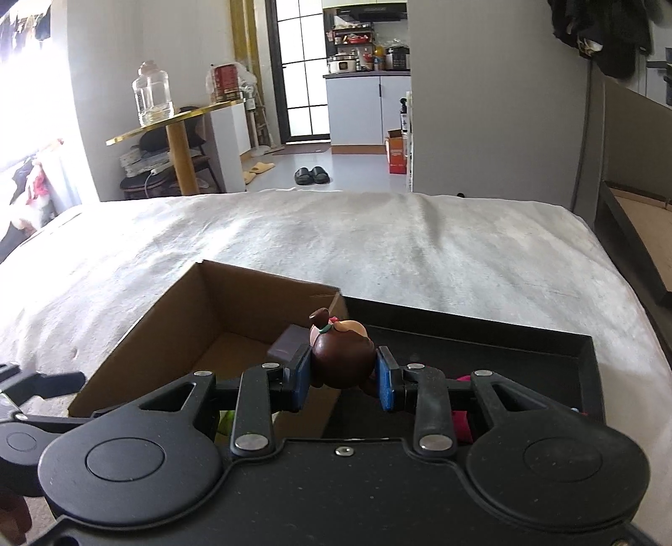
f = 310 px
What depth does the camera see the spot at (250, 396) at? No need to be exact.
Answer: About 8 cm
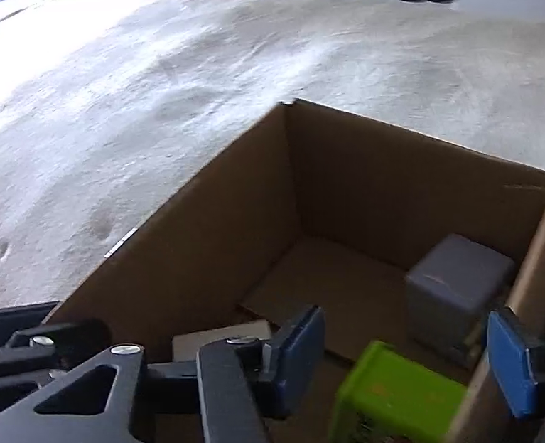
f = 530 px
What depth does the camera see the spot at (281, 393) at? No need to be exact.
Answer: About 9 cm
